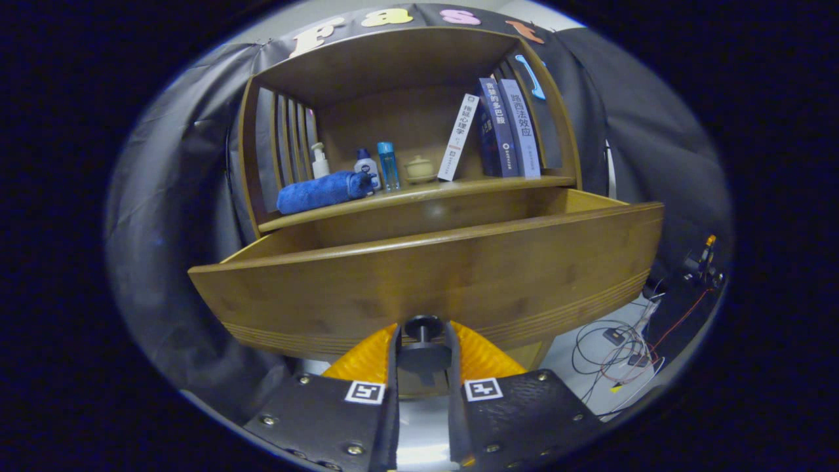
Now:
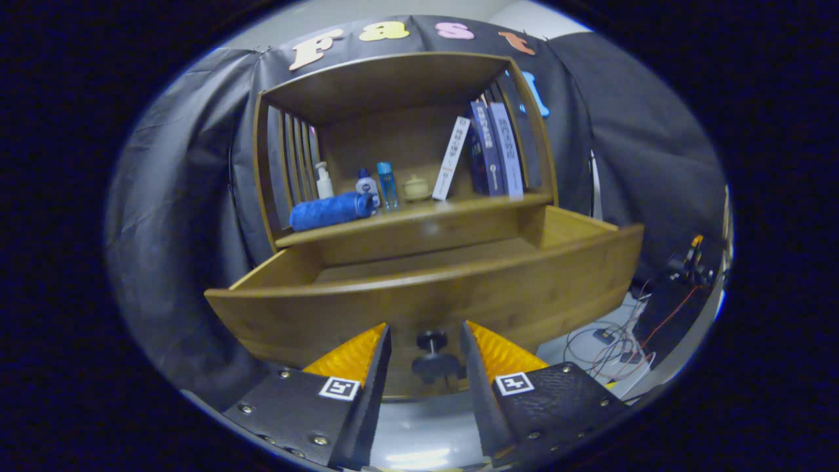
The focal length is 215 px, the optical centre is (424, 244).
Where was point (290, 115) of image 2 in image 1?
[285, 97]
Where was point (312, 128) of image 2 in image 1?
[310, 111]
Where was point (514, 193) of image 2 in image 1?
[530, 173]
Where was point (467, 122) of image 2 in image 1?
[475, 99]
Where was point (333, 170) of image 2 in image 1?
[332, 152]
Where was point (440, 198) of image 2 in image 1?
[447, 178]
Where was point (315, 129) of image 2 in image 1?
[313, 111]
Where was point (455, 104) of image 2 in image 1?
[462, 84]
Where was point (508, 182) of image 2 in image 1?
[523, 161]
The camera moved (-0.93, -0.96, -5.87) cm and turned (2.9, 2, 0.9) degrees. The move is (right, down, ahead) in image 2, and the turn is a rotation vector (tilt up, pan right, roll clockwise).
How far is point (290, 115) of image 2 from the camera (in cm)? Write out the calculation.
Same point in image 1: (285, 97)
Lens distortion: too large to triangulate
Depth by eye ≈ 37.8 cm
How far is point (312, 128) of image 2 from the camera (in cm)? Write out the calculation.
Same point in image 1: (310, 111)
Lens distortion: too large to triangulate
Depth by eye ≈ 52.2 cm
